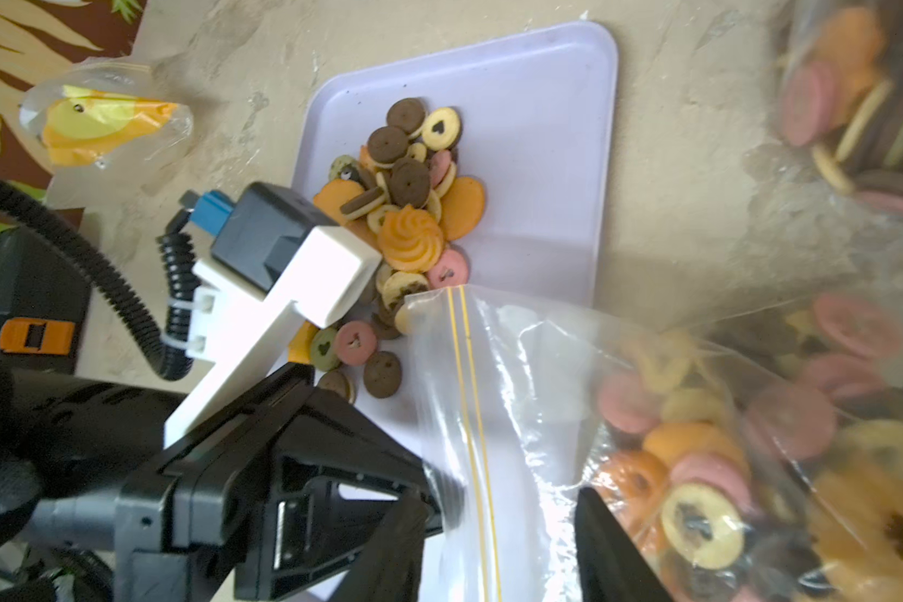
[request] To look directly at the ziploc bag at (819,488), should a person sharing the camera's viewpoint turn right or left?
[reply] Right
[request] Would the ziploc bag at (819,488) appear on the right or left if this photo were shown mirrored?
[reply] Left
